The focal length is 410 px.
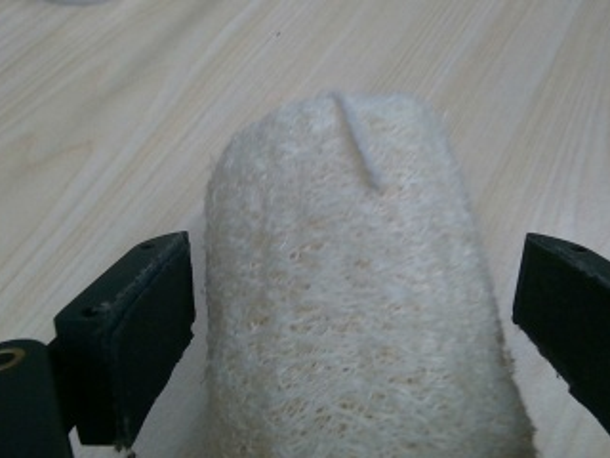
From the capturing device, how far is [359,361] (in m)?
0.065

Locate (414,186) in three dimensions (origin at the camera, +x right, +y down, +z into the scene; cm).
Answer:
(2.1, -0.8, 7.9)

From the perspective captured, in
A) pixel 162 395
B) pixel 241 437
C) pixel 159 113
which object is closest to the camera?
pixel 241 437

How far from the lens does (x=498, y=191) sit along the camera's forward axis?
142 millimetres

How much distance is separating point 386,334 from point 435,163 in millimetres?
37

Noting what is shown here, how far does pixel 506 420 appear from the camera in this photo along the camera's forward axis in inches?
2.60

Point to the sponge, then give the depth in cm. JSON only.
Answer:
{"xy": [347, 306], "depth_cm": 6.9}

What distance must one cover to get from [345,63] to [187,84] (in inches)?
2.49

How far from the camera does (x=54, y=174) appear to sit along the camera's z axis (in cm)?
14.8

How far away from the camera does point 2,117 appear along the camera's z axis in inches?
6.21

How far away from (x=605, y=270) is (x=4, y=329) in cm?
15.8

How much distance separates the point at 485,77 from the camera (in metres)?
0.162

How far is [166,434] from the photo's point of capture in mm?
115

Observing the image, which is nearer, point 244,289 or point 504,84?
point 244,289

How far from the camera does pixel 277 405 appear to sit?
0.064 m

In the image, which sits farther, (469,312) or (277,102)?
(277,102)

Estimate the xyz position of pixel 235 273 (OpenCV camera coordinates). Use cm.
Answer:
(-1.3, 0.8, 7.8)

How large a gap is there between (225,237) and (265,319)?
0.020 meters
